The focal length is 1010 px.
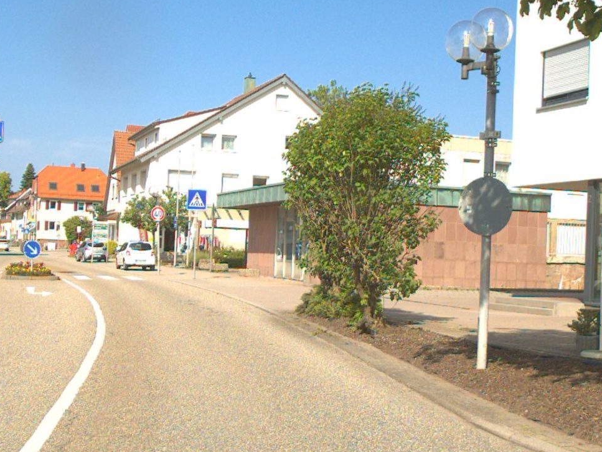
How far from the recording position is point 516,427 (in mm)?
8048

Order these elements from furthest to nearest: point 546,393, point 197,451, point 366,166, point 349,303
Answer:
point 349,303 > point 366,166 > point 546,393 > point 197,451

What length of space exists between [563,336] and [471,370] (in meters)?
3.37

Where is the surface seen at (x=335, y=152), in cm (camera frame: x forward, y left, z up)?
(1526, -52, 106)

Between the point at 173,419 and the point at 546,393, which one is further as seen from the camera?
the point at 546,393

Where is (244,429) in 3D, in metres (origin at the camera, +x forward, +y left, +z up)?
(8.04, 0.45, -1.56)

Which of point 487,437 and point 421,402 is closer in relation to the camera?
point 487,437

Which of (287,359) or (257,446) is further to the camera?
(287,359)

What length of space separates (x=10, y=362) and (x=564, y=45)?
1507cm

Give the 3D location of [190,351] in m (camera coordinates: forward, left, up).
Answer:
(13.23, 1.46, -1.58)

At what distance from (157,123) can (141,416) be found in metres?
61.6

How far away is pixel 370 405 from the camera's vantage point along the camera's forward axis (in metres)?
9.28

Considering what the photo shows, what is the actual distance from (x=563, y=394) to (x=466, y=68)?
370cm

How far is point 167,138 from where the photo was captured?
69.2 meters

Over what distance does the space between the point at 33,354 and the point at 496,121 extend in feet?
20.6

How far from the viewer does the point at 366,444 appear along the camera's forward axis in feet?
24.7

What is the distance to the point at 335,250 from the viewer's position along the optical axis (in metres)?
18.0

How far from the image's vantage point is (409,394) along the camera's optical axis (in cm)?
994

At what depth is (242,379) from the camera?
10.6 meters

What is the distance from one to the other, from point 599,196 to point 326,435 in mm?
14791

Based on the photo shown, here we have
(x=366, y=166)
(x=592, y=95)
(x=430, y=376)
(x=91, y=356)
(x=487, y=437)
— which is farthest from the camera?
(x=592, y=95)

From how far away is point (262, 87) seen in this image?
228ft

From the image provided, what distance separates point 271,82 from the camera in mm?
70019
